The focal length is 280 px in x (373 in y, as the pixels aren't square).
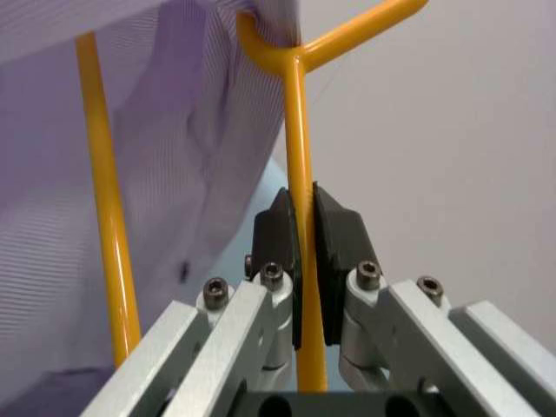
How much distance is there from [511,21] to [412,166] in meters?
0.231

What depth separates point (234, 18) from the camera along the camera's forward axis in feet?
0.528

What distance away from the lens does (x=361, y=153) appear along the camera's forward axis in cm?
58.3

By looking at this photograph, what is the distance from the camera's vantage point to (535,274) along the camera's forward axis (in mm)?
465

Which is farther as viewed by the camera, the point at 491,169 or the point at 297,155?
the point at 491,169

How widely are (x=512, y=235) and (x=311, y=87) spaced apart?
43.1 centimetres

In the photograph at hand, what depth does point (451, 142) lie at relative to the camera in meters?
0.513

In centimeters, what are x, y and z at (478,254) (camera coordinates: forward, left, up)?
(49.3, -35.8, -5.9)

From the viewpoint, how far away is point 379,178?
0.568 meters

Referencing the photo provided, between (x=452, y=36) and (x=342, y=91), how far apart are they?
0.206 meters

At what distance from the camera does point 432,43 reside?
523 mm

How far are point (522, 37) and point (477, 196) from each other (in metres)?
0.206

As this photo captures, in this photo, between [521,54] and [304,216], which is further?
[521,54]

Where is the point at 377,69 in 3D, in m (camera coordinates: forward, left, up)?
(0.570, -0.207, 0.211)

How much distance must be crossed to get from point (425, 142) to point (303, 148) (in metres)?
0.485

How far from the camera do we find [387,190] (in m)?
0.560

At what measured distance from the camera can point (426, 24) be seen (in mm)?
527

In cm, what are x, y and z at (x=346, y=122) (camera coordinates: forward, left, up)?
(59.8, -15.0, 13.8)

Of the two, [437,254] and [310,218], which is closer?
[310,218]

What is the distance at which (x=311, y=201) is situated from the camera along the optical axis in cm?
13.0
